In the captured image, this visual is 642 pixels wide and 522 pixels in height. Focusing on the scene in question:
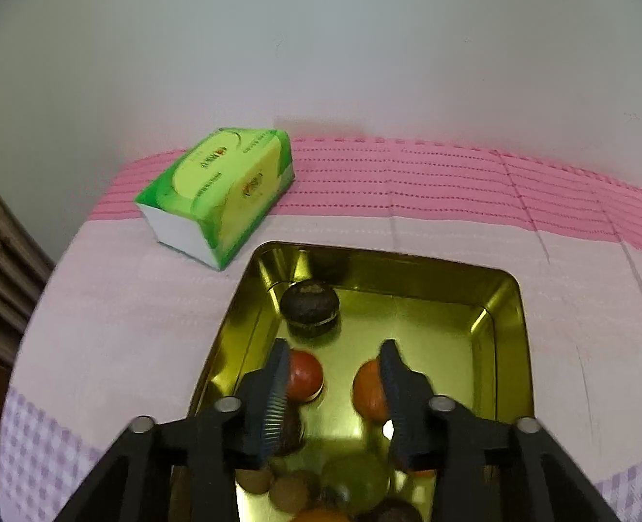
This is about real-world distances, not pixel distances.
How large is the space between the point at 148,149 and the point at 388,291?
0.43 m

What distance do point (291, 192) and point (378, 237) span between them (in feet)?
0.35

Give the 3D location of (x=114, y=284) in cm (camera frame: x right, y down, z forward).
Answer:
(-20.8, 2.2, 24.8)

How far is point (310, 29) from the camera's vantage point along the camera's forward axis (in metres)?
0.26

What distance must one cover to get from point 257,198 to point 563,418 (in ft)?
1.01

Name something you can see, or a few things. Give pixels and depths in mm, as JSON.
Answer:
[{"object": "tray", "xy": [507, 330], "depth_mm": 164}]

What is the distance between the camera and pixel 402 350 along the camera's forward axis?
0.616ft

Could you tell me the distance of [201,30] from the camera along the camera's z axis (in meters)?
0.26

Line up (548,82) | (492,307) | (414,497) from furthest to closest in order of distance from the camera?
(548,82), (492,307), (414,497)

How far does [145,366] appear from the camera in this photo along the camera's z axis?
0.19 meters

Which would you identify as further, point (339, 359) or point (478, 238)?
point (478, 238)

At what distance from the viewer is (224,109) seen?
0.35 meters

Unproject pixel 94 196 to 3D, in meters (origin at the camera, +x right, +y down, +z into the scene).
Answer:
(-0.477, -0.140, 0.485)

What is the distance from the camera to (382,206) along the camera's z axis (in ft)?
0.91

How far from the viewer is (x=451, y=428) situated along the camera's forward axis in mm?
60

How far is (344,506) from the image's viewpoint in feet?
0.37

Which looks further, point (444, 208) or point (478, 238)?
point (444, 208)

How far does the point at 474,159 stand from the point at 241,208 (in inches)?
10.93
